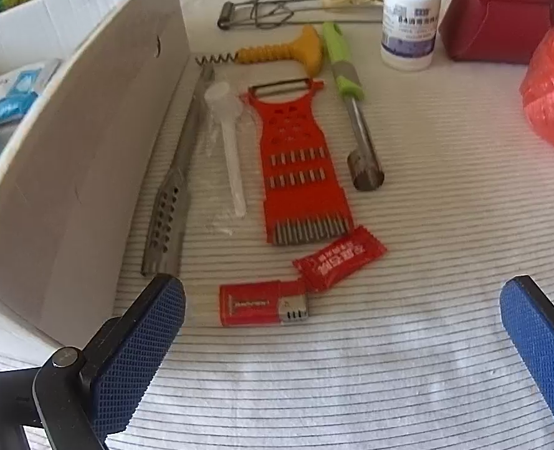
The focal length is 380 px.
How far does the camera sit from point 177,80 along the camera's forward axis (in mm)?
320

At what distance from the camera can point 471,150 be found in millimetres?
243

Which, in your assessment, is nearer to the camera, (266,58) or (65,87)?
(65,87)

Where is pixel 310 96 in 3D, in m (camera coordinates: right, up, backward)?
(0.025, 0.099, -0.284)

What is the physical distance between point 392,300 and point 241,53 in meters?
0.25

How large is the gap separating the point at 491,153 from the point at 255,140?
17.1 cm

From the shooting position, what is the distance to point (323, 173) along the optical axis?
0.24 metres

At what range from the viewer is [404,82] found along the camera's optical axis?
292mm

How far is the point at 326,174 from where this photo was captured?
0.778 ft

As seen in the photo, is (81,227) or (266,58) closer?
(81,227)

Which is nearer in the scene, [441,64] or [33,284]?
[33,284]

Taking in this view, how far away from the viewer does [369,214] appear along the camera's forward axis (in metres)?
0.23

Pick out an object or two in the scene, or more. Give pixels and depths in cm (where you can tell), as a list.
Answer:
- yellow-handled corkscrew (277,53): 32.3 cm
- green-handled corer (352,105): 26.3 cm
- small red pack (340,259): 20.8 cm
- blue-and-white packet (6,95)
- clear plastic scoop (227,148)
- red grater (299,167): 24.3 cm

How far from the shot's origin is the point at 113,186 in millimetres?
214

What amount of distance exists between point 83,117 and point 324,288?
158 mm

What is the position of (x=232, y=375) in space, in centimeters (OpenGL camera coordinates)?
(-2.5, -7.8, -18.7)

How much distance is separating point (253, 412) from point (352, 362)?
56 millimetres

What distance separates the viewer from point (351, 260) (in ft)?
0.68
